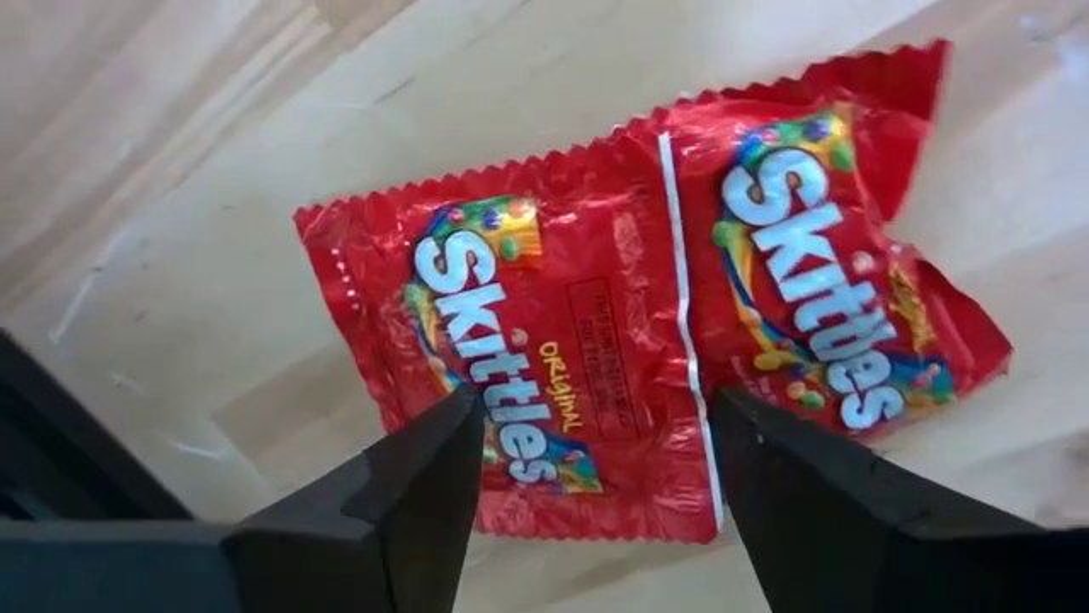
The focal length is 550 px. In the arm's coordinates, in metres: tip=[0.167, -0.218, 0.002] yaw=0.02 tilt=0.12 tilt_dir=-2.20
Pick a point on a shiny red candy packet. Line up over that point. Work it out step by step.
Shiny red candy packet: at (516, 273)
Going straight down, the gripper lands at: (600, 407)
Error right in the picture ~ -0.015 m
Error up in the picture ~ 0.029 m
Picture right, in the arm's axes = (cos(yaw), sin(yaw)) = (cos(0.02), sin(0.02)) = (1.000, 0.020)
Picture up, in the arm's axes = (-sin(yaw), cos(yaw)) = (-0.020, 1.000)
Move = error right * picture right + error up * picture up = -0.015 * (1.000, 0.020) + 0.029 * (-0.020, 1.000) = (-0.016, 0.029) m
Goal = tip + move = (0.167, -0.218) + (-0.016, 0.029) = (0.151, -0.189) m
Distance to move = sqrt((-0.016)**2 + 0.029**2) = 0.033 m
Already lined up (within 0.02 m)? 0.033 >= 0.02, so no
